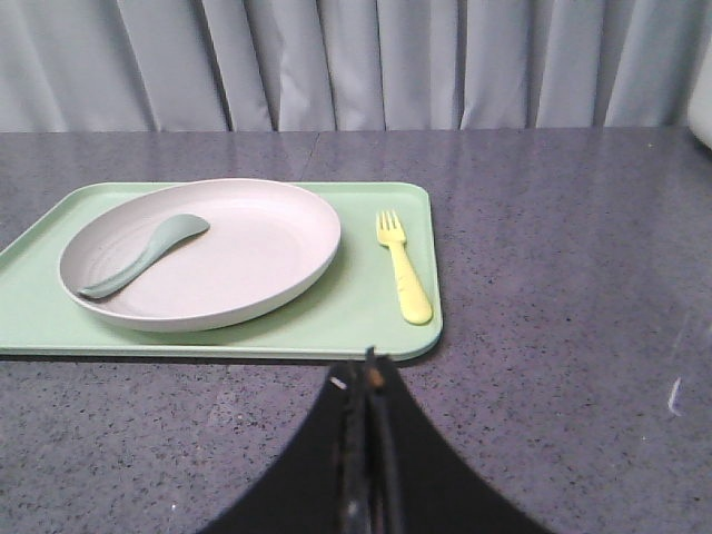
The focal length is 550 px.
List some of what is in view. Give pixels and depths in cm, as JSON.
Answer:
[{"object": "pale yellow fork", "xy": [403, 268], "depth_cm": 44.0}]

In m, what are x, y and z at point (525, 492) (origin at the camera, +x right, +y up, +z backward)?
(0.088, -0.120, -0.279)

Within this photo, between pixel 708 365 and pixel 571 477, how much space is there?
5.40 inches

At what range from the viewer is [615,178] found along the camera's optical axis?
0.593 metres

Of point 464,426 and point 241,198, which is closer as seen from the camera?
point 464,426

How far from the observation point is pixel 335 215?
0.477 metres

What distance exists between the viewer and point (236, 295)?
0.430m

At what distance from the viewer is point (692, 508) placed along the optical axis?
10.55 inches

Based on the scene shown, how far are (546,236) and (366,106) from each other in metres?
0.346

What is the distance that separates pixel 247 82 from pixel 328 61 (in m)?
0.112

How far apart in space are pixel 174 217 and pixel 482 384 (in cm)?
31.5

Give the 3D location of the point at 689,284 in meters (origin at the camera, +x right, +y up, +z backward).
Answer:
(0.258, -0.023, -0.424)

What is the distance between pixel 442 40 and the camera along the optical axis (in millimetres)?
682

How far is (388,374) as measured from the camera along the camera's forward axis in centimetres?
10.5

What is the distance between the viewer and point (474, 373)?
0.351 metres

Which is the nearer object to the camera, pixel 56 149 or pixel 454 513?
pixel 454 513

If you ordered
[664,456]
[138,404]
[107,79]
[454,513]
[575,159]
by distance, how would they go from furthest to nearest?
[107,79] > [575,159] > [138,404] > [664,456] > [454,513]

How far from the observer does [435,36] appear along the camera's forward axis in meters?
0.683
